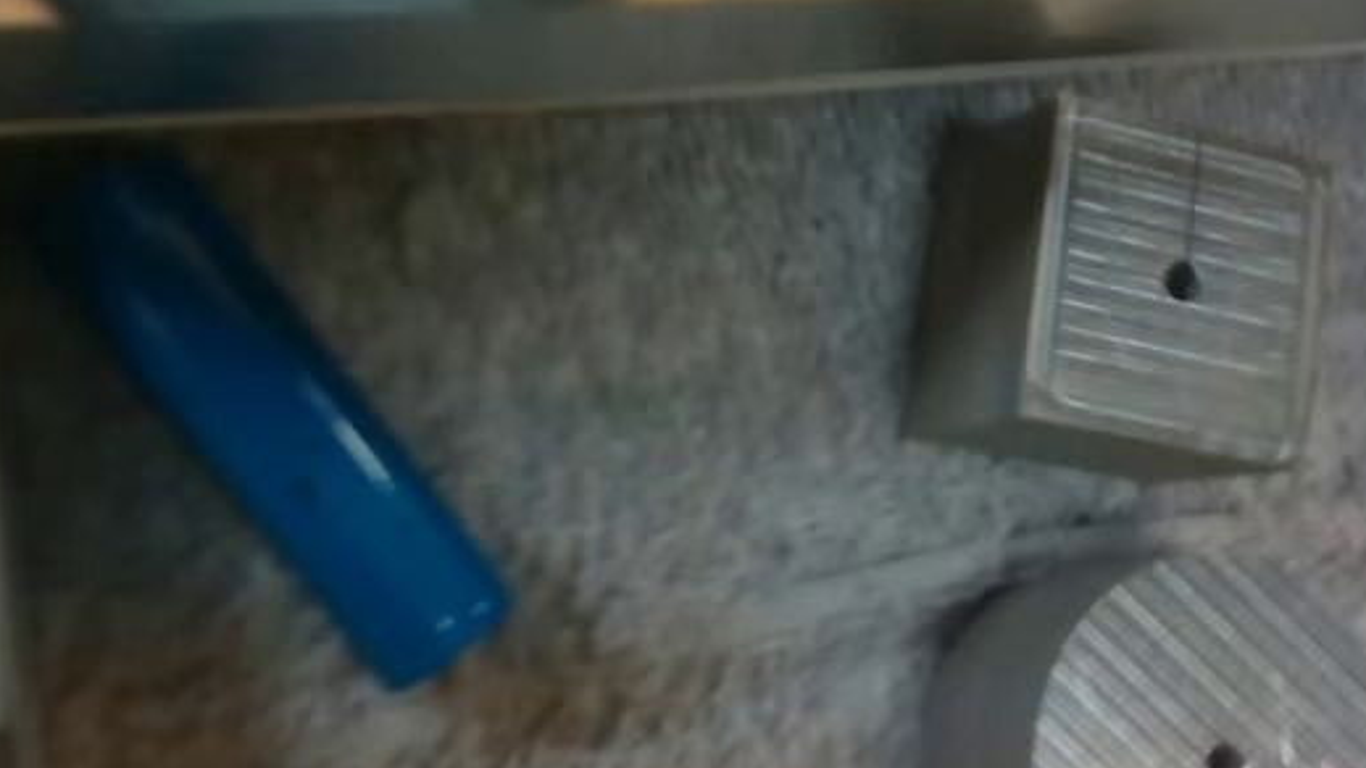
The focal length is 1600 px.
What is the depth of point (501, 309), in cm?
19.6
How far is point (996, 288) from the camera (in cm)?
19.3
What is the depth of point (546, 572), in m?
0.19
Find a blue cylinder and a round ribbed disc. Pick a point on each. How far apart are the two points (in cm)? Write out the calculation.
Blue cylinder: pixel (188, 306), depth ≈ 17.2 cm
Round ribbed disc: pixel (1206, 677), depth ≈ 18.7 cm
Difference across the image ≈ 12.1 cm
Depth difference = 18.7 − 17.2 = 1.5 cm
Straight-line distance = √(difference across the image² + depth difference²) = √(12.1² + 1.5²) = 12.2 cm
